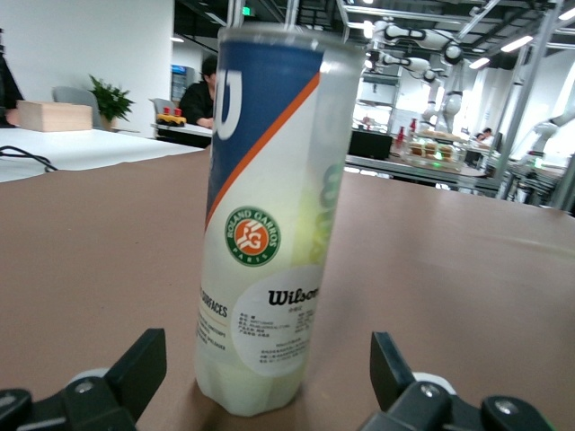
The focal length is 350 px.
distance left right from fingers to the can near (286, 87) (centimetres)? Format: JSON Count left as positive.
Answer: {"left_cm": -0.9}
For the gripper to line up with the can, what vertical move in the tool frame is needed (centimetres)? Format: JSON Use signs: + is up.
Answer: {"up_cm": 11.9}
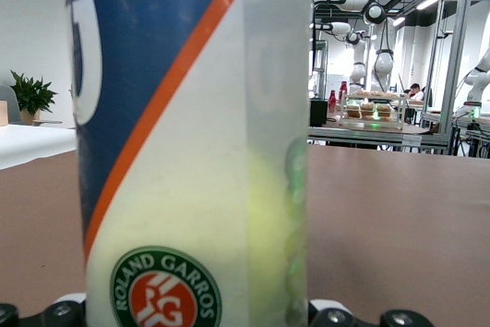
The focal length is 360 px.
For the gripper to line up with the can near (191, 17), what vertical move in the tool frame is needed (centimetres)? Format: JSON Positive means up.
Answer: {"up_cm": 9.9}
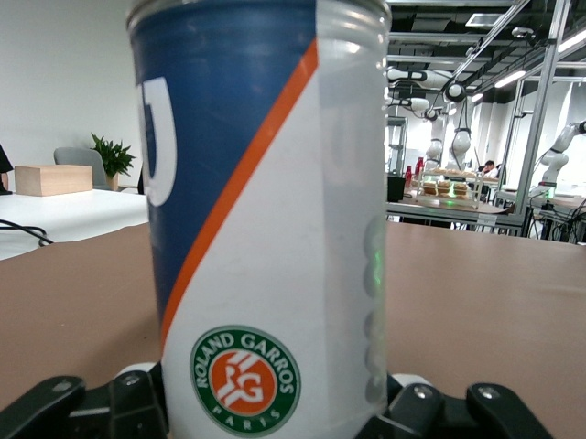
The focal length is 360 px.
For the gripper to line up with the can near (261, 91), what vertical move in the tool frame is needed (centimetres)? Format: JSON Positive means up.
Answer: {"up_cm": 9.8}
